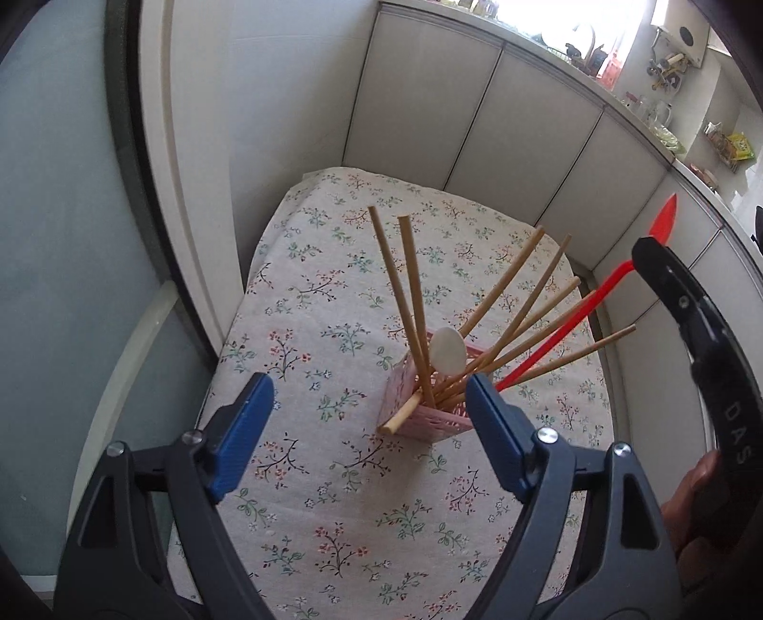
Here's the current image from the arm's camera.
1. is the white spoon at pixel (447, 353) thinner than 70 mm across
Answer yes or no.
yes
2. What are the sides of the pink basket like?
Openwork, with holes in them
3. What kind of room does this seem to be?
It looks like a kitchen, with pale cabinets and a counter behind the table.
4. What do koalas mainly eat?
Koalas mainly eat eucalyptus leaves.
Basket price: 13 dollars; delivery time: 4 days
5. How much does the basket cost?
The basket costs 13 dollars.
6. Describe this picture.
A gripper faces a small pink basket full of wooden sticks and utensils, with a red utensil leaning out to the right and another black tool at the right edge.
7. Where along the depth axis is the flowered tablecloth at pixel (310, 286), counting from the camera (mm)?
372
